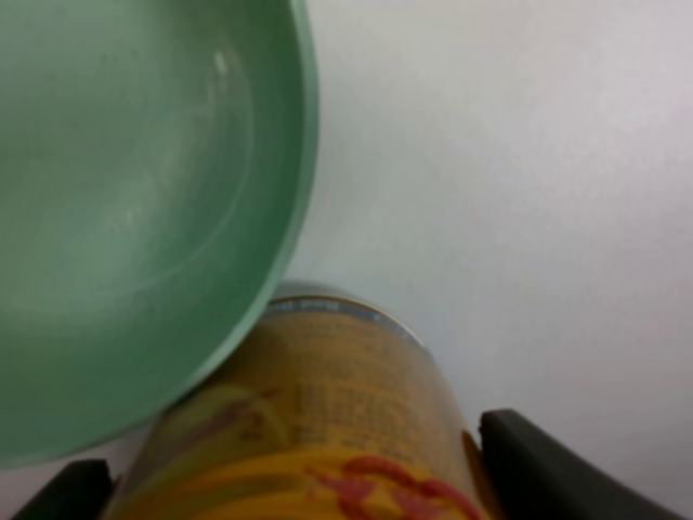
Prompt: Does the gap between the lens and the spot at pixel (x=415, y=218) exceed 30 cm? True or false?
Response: False.

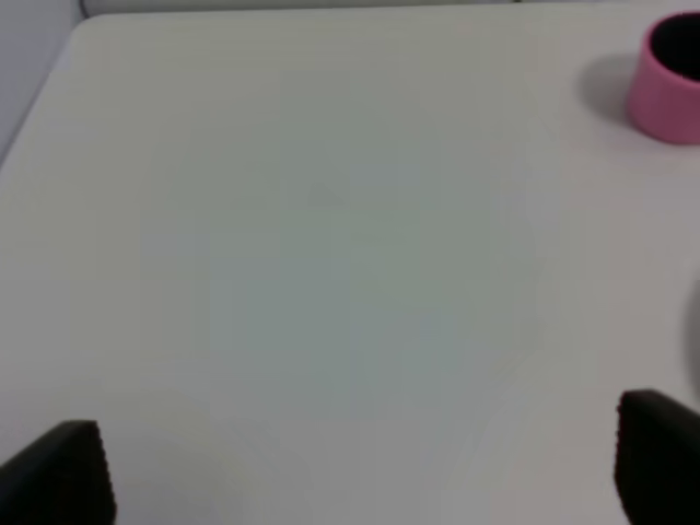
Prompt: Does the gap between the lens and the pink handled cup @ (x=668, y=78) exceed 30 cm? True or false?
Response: True.

